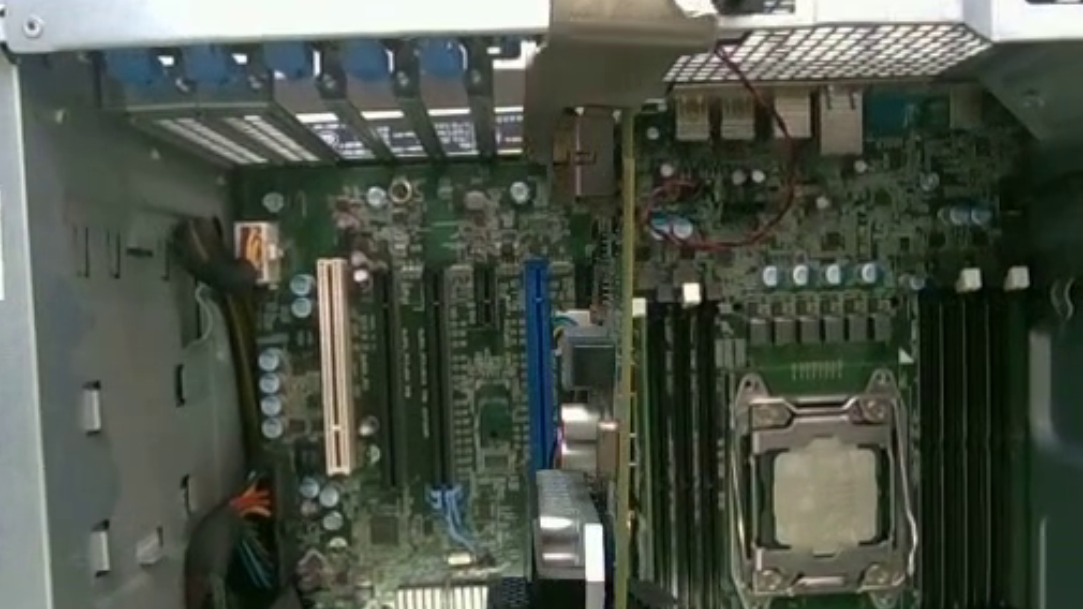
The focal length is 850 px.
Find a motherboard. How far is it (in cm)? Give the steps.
Position in the image: (828, 320)
Opposite edges: (260, 417), (1023, 410)
Span in the image = sqrt((1023 - 260)**2 + (417 - 410)**2) = 763 px
True span ~ 31.7 cm
Depth = focal length * true span / span in the image = 850 * 31.7 / 763 = 35.3 cm
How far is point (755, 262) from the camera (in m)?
0.349
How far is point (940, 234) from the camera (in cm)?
35.0
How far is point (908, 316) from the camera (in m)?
0.352
